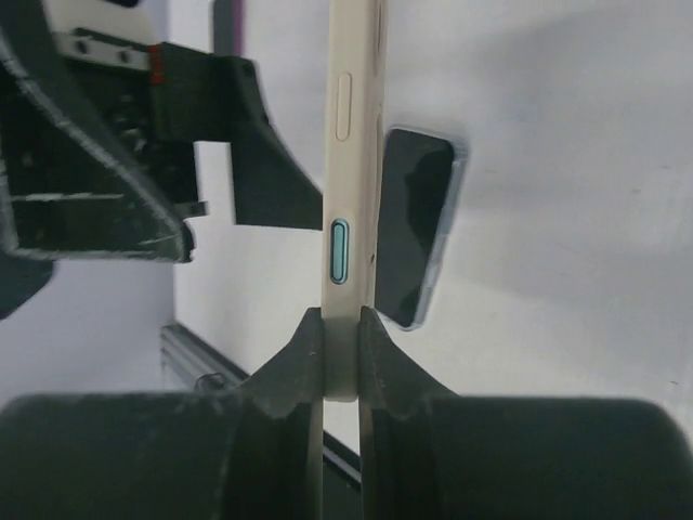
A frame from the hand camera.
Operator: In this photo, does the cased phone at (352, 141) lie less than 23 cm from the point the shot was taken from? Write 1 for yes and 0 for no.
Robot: 1
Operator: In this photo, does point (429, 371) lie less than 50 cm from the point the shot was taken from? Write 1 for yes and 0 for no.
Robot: 1
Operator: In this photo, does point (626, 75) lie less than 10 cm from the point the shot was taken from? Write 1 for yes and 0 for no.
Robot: 0
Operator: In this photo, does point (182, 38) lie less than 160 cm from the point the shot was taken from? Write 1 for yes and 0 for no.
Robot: 1
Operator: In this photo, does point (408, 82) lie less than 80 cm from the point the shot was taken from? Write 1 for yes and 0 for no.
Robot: 1
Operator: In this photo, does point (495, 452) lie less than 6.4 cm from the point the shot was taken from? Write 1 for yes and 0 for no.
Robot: 1
